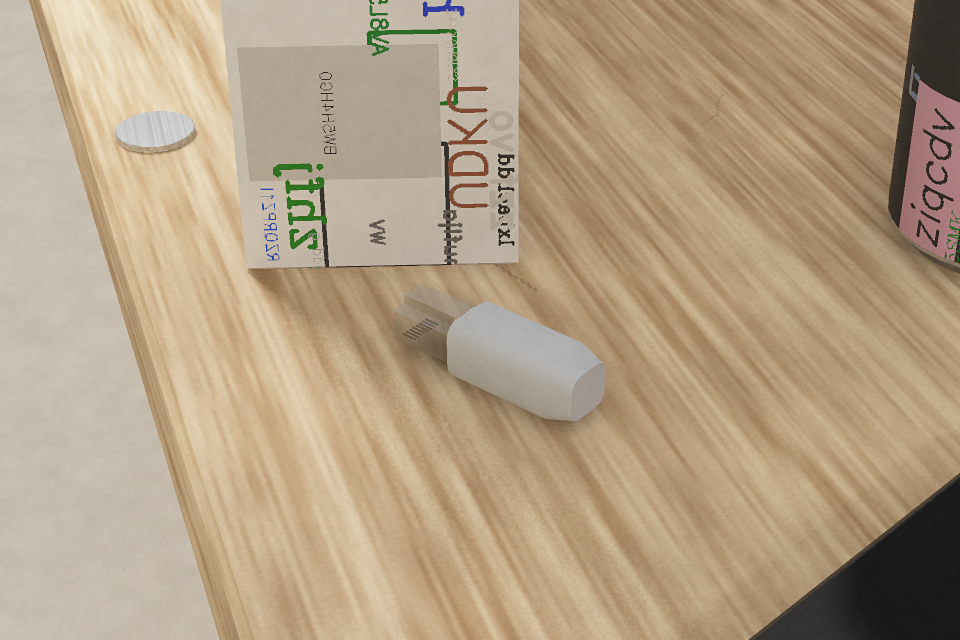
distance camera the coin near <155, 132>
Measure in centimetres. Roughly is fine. 44 centimetres
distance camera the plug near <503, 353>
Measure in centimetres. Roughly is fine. 33 centimetres
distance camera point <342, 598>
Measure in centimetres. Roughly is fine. 30 centimetres
